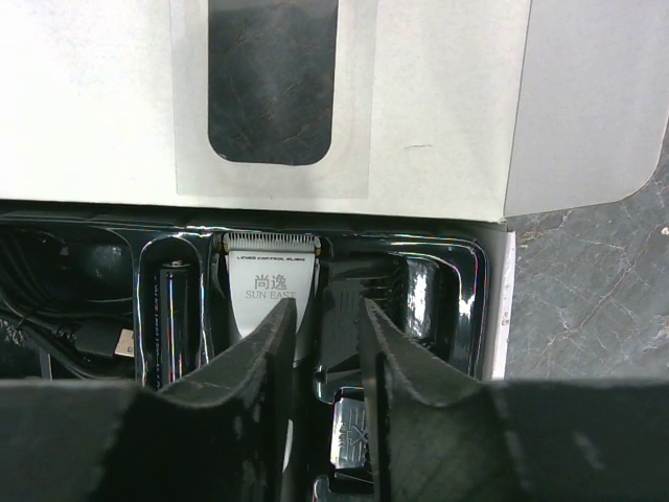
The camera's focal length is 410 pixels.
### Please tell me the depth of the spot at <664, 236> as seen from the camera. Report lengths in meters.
The camera is 0.234 m from the spot at <664, 236>.

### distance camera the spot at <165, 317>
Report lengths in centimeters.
That's 17.3 cm.

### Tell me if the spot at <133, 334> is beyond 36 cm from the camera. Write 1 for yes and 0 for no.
0

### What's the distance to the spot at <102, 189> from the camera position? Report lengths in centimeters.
Depth: 14.9 cm.

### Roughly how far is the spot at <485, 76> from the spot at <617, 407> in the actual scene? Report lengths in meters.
Just about 0.145 m.

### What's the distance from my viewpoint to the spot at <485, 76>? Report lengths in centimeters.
I'd estimate 15.1 cm.

